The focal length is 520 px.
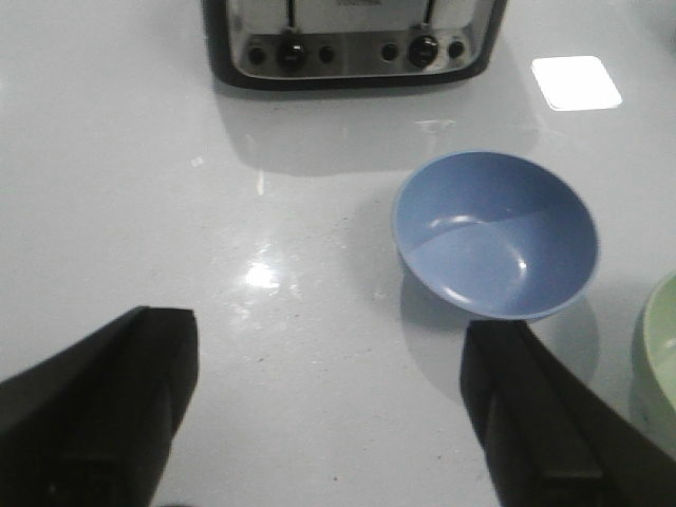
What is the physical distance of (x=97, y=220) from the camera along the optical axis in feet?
1.332

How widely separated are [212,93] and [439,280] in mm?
279

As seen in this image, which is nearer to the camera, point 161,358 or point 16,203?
point 161,358

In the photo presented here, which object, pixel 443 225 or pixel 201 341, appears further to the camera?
pixel 443 225

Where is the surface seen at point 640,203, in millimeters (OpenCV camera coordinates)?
(248, -22, 429)

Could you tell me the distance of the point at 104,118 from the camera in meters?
0.470

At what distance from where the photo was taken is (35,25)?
21.54 inches

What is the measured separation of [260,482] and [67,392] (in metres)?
0.255

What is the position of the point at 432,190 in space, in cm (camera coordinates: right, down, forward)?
(7.0, -2.9, 38.6)

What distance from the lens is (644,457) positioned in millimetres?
71

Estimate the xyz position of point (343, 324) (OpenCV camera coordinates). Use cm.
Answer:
(0.3, 6.6, 36.0)

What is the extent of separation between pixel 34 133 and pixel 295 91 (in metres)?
0.233

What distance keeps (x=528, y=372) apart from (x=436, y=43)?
0.416m

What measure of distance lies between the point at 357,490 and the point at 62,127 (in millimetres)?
386

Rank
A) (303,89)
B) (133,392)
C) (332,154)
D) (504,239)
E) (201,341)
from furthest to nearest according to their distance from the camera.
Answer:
(303,89) > (332,154) > (504,239) > (201,341) > (133,392)

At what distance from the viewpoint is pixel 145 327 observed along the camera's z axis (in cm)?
10.2

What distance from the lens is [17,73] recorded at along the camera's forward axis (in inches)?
19.77

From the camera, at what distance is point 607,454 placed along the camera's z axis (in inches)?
2.85

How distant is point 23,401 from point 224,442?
0.263m

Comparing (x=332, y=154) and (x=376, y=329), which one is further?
(x=332, y=154)

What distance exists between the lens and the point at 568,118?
1.596 ft

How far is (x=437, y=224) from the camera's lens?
40.0 centimetres

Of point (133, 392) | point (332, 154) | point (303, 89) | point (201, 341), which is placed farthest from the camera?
point (303, 89)
